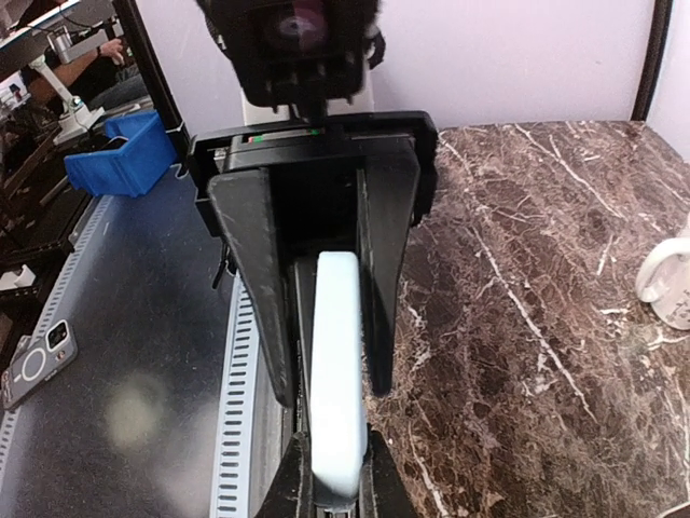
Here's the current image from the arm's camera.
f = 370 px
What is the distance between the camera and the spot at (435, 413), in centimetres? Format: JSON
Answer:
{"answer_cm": 31.3}
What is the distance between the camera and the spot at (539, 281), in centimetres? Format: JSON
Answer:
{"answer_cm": 38.5}
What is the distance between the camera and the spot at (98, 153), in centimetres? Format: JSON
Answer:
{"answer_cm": 57.4}
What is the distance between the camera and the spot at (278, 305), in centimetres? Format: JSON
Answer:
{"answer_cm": 11.7}
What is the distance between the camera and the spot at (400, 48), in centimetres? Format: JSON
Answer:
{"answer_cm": 56.3}
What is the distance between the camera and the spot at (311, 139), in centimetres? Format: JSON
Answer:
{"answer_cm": 13.4}
